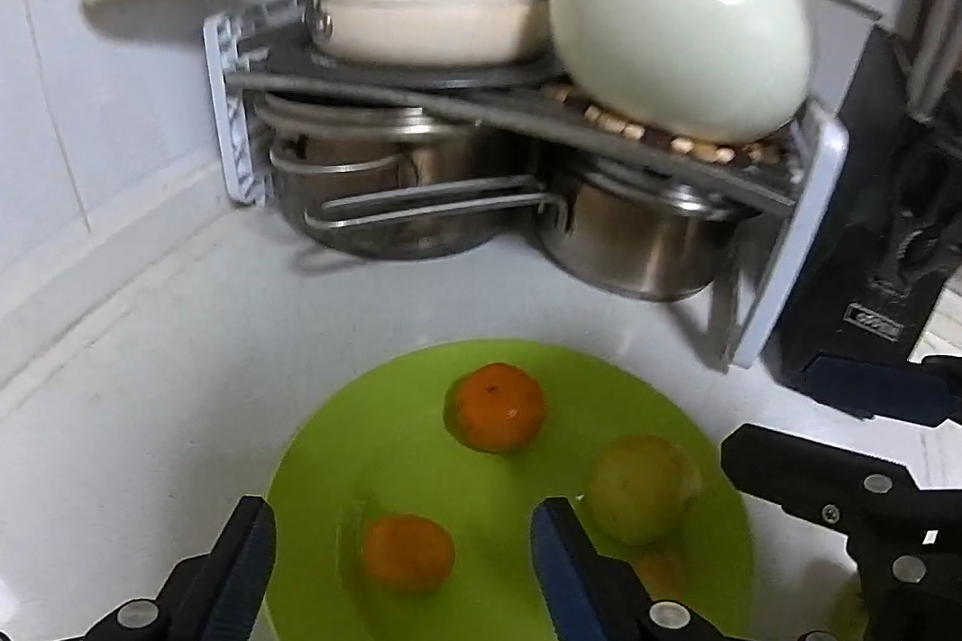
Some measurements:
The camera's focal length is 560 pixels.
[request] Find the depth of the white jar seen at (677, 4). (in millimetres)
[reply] 189 millimetres.
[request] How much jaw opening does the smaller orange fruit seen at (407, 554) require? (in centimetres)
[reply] 3.6 centimetres.
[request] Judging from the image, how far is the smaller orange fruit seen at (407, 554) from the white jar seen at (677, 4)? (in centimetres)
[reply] 26.5 centimetres.
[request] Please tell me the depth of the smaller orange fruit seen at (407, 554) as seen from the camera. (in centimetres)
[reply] 20.2 centimetres.
